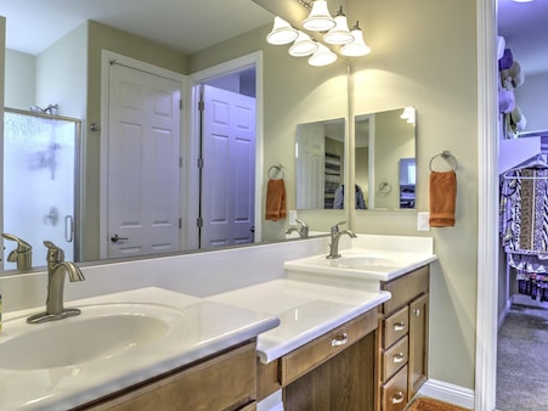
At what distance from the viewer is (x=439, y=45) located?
2420 mm

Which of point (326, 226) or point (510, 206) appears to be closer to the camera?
point (326, 226)

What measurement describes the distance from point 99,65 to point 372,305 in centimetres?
135

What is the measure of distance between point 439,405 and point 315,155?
5.29ft

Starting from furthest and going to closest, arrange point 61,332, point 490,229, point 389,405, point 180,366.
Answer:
point 490,229, point 389,405, point 61,332, point 180,366

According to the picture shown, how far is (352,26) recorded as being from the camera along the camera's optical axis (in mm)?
2749

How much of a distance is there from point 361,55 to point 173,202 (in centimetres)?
179

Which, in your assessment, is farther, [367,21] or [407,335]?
[367,21]

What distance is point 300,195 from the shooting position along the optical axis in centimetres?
231

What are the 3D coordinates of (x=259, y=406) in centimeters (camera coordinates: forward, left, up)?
(196, 8, -103)

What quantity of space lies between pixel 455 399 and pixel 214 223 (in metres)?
1.78

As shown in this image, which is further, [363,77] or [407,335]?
[363,77]

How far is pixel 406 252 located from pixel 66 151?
206 cm

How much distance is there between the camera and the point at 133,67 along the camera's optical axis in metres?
1.33

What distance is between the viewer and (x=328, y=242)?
8.20ft

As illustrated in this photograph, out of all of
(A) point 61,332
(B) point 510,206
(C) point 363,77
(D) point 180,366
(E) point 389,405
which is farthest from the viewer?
(B) point 510,206

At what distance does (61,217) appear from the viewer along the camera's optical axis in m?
1.11

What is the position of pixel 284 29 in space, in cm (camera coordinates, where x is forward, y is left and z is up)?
(208, -5, 94)

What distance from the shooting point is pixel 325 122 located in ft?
8.30

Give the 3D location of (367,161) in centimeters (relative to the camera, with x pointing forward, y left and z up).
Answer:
(267, -61, 30)

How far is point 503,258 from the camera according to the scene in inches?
172

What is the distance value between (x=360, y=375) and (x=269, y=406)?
1.76ft

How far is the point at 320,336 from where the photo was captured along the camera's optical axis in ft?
4.25
